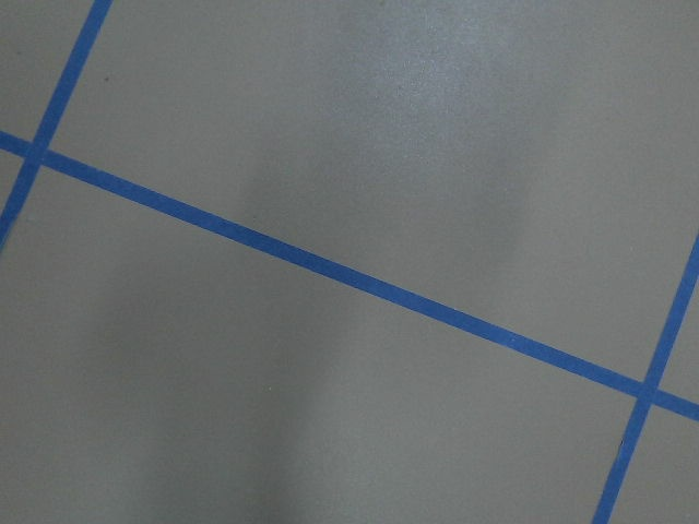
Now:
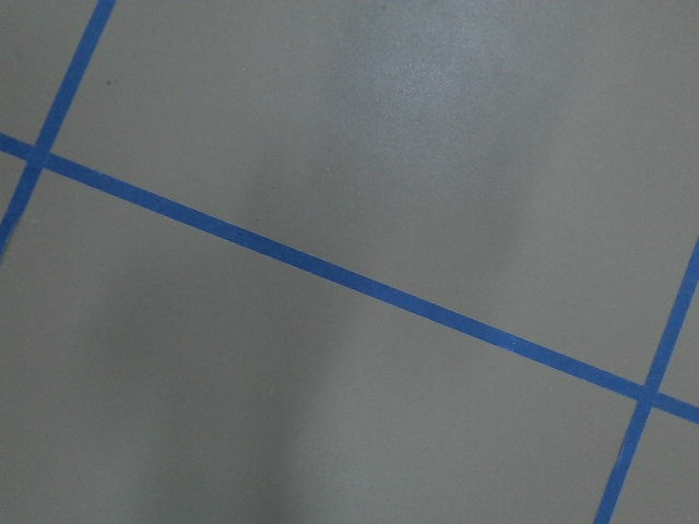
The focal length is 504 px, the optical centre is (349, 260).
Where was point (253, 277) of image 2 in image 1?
[252, 274]
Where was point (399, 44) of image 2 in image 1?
[397, 40]
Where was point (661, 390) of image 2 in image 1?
[660, 387]
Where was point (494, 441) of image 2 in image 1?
[493, 438]
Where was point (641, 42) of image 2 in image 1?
[641, 38]
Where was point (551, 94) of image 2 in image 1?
[550, 90]
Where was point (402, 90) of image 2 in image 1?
[401, 86]
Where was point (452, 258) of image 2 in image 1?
[451, 255]
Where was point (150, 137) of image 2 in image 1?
[148, 133]
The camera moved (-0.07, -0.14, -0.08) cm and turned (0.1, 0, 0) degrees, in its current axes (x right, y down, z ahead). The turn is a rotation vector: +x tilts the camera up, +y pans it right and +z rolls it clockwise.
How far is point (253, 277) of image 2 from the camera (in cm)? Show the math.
Same point in image 1: (252, 274)
Lens distortion: small
With the camera's turn undone = (252, 274) rotated by (-0.1, 0, 0) degrees = (252, 275)
Parallax in y = 275 - 277 = -2 px, too small to triangulate
Depth ~ 30.5 cm
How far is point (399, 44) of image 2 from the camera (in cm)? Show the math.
Same point in image 1: (397, 40)
Lens distortion: small
With the camera's turn undone = (397, 40) rotated by (-0.1, 0, 0) degrees = (397, 41)
Parallax in y = 41 - 44 = -3 px, too small to triangulate
Depth ~ 31.2 cm
